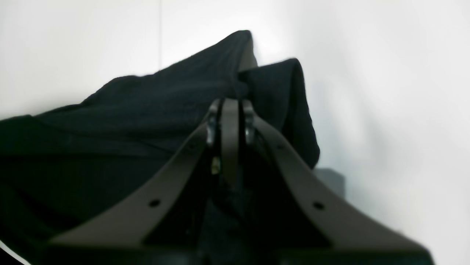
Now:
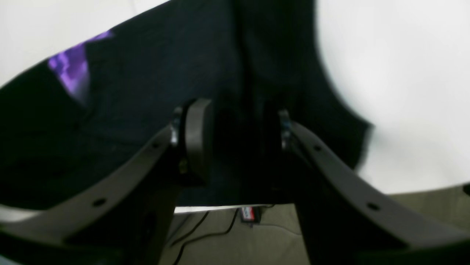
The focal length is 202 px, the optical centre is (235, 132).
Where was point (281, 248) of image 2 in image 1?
out of view
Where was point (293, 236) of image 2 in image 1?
out of view
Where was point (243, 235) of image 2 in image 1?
out of view
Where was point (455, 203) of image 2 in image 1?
out of view
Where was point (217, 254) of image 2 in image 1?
out of view
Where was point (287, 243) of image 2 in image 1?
out of view
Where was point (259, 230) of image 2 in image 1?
out of view
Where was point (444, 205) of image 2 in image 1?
out of view
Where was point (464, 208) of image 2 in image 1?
out of view
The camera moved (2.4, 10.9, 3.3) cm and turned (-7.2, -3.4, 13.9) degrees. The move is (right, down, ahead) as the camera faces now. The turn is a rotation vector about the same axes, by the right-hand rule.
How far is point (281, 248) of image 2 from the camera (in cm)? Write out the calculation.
In image 1: out of view, so can't triangulate
Depth ≈ 104.6 cm
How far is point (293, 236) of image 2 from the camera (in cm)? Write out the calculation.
In image 1: out of view, so can't triangulate
Depth ≈ 101.3 cm
